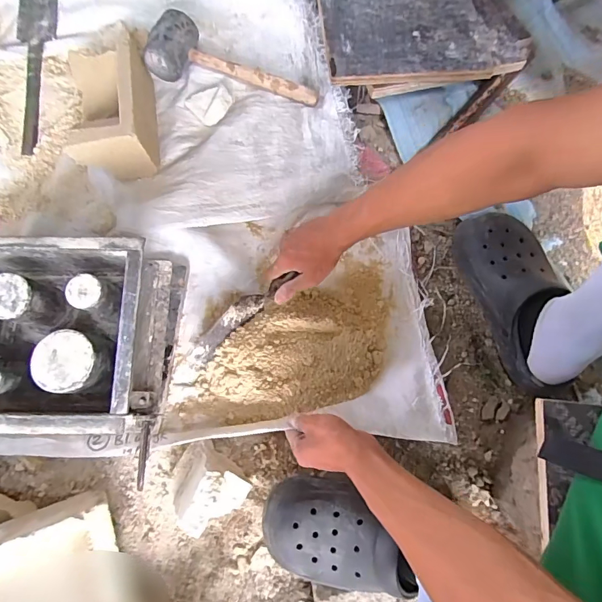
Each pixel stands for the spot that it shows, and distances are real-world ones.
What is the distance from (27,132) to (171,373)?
44.9 centimetres

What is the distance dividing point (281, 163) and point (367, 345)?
31.9cm

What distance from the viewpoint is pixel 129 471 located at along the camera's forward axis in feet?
1.85

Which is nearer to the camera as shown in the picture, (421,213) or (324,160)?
(421,213)

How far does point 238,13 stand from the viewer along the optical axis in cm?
70.8

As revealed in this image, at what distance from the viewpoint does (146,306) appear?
1.881 feet

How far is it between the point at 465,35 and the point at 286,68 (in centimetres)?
29.1

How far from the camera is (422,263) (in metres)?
0.65

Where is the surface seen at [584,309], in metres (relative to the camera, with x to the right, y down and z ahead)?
(0.342, 0.011, 0.493)

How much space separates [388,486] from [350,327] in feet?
0.82

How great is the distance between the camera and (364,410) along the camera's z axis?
21.80 inches

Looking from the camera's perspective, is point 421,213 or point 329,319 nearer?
point 421,213

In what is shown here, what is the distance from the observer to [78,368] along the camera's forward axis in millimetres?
480

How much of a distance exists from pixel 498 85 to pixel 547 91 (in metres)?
0.09

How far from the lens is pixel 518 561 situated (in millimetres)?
277

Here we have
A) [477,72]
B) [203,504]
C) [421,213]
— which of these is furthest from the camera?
[477,72]

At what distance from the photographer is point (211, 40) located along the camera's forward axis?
70.1 centimetres

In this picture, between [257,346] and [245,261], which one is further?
[245,261]

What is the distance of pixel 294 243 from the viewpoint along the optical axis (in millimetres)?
545

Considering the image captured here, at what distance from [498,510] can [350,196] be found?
496 millimetres

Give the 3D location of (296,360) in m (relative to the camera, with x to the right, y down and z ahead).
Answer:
(-0.006, 0.085, 0.577)

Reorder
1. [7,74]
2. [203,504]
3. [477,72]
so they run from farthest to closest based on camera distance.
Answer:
[7,74] → [477,72] → [203,504]

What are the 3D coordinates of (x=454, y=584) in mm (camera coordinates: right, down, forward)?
(107, 198, 285)
